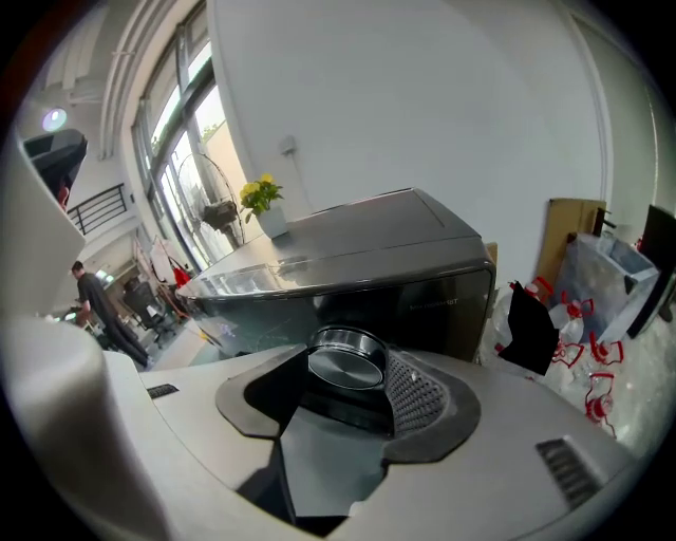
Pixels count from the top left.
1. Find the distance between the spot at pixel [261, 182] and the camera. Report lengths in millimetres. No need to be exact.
337
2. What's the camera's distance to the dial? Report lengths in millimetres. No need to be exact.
94
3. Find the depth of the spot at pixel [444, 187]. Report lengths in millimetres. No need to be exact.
619
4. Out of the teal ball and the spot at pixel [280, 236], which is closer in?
no teal ball visible
